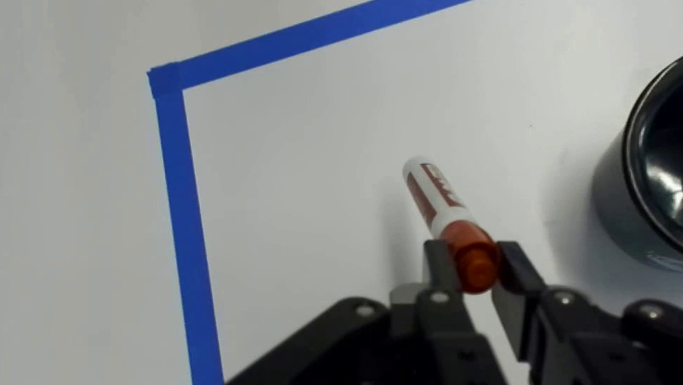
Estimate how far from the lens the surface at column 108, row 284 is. 39.3 centimeters
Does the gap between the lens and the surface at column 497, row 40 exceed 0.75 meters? no
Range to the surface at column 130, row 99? 42.1 centimeters
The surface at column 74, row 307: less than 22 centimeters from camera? no
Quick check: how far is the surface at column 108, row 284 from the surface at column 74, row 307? 3.2 centimeters
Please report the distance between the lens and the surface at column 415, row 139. 34.9 centimeters
